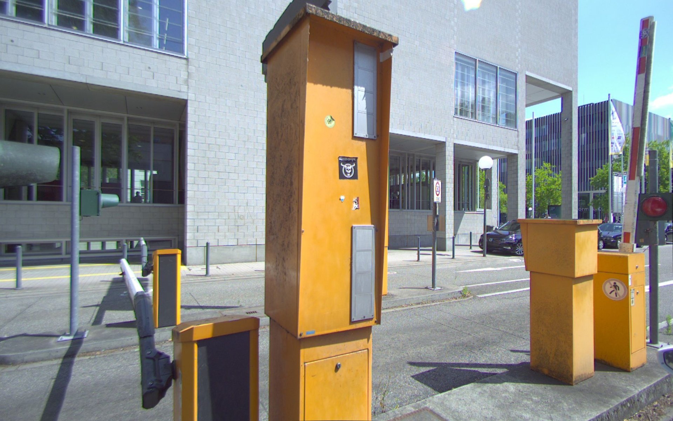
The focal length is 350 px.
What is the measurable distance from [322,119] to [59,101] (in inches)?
514

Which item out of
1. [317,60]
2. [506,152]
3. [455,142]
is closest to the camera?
[317,60]

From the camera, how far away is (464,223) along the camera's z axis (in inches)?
791

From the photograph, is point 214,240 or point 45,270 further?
point 214,240

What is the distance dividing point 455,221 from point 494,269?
402 inches

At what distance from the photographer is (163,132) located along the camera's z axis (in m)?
15.8

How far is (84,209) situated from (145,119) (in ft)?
32.2

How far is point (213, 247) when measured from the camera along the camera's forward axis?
418 inches

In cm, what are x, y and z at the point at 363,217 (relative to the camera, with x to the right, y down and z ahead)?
(43, 8, 606)

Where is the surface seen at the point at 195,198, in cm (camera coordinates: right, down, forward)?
(-432, -43, 1036)

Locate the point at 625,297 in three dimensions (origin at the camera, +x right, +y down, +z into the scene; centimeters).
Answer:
(533, 151, 642)

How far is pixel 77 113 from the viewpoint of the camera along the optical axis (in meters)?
11.4

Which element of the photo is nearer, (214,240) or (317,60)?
(317,60)

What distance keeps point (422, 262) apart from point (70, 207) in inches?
381

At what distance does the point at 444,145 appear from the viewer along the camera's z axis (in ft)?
51.5

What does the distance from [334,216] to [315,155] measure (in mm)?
11261

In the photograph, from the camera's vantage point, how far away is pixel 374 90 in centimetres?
136

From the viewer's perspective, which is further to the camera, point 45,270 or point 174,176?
point 174,176

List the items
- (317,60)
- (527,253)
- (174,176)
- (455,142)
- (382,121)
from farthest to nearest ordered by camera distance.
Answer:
(455,142), (174,176), (527,253), (382,121), (317,60)

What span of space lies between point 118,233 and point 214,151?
4474 mm

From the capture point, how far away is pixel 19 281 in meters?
7.17

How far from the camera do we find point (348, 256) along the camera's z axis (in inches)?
480

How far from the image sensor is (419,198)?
1897 centimetres
